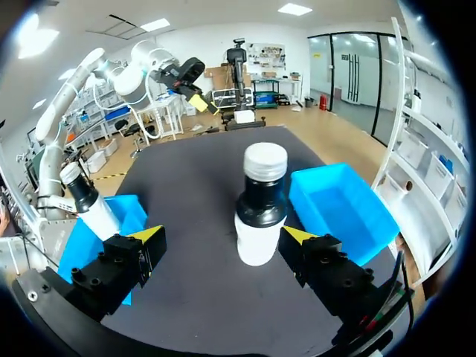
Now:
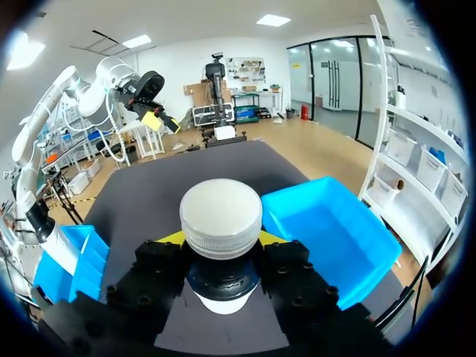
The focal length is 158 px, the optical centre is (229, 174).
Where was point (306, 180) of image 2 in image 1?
[325, 164]
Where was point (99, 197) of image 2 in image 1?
[130, 172]
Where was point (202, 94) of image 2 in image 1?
[222, 78]
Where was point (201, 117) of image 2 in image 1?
[221, 100]
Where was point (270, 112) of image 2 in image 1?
[289, 99]
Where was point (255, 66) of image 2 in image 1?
[275, 53]
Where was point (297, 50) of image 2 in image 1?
[317, 40]
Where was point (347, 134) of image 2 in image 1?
[364, 129]
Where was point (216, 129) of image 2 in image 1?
[236, 113]
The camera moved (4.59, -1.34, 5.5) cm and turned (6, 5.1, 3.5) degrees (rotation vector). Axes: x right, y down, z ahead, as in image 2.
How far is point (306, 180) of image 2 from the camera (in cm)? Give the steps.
Same point in image 1: (325, 164)
Lens distortion: too large to triangulate
Estimated depth ≈ 40.4 cm
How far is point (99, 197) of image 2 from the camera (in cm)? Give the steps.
Same point in image 1: (130, 172)
Lens distortion: too large to triangulate
Estimated depth ≈ 41.1 cm
